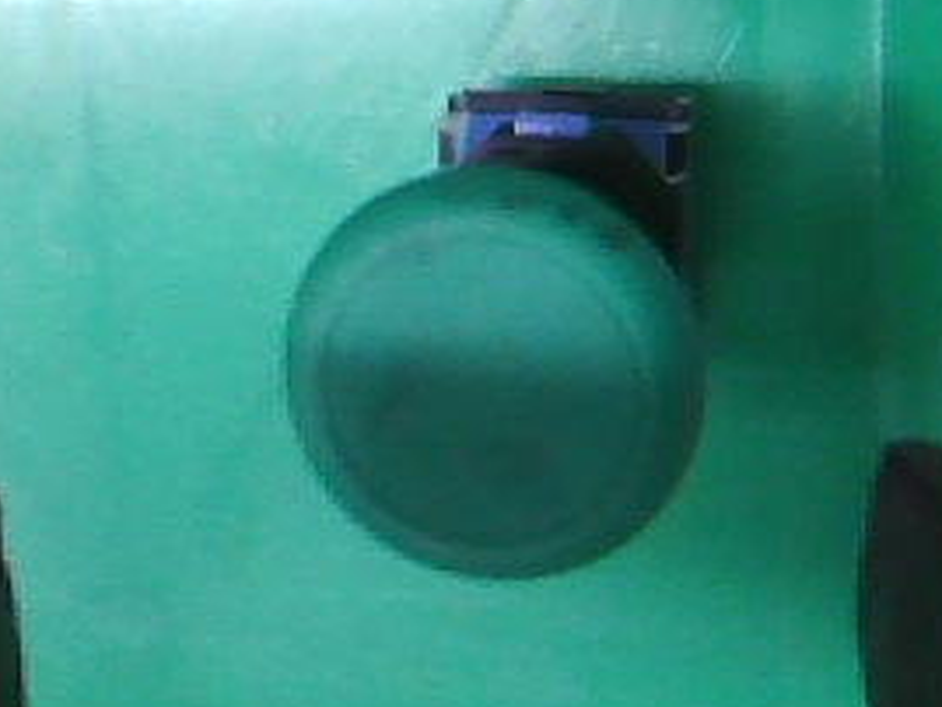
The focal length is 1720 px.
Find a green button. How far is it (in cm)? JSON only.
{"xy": [495, 351], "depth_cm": 15.4}
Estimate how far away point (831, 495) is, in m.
0.226
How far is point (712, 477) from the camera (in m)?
0.229
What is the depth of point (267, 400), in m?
0.241
